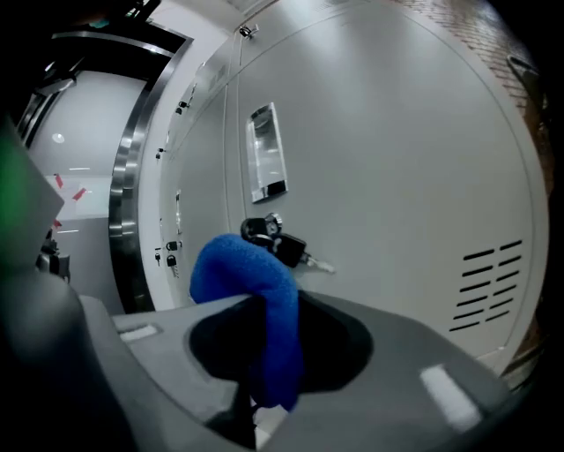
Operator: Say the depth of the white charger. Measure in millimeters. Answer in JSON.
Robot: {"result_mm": null}
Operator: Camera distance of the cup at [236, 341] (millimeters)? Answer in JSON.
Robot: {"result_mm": null}
Operator: What's the range from the camera to the blue cloth (millimeters)? Answer in JSON.
Robot: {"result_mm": 93}
Operator: The spot at [327, 181] or the grey locker door at [388, 177]: which one is nearer the camera? Answer in JSON.
Robot: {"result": "grey locker door at [388, 177]"}
Operator: Depth reading at the key at [287, 245] (millimeters)? Answer in JSON.
Robot: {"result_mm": 104}
Operator: What's the depth to the spot at [286, 323] (millimeters)? Answer in JSON.
Robot: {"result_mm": 86}
